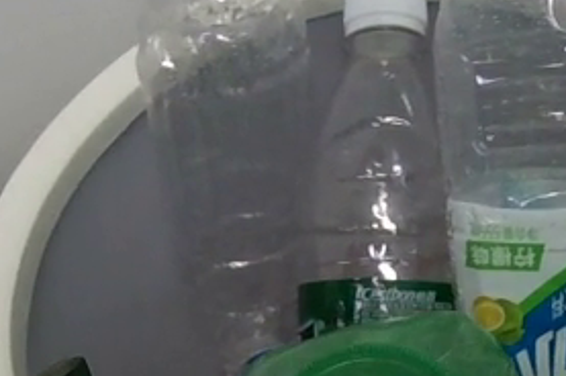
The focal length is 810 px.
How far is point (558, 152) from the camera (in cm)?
23.8
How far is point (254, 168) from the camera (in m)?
0.31
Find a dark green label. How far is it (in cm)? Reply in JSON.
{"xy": [356, 299], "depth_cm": 27.5}
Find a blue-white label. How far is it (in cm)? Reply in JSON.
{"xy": [560, 283], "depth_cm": 24.3}
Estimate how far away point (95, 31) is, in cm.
65.3
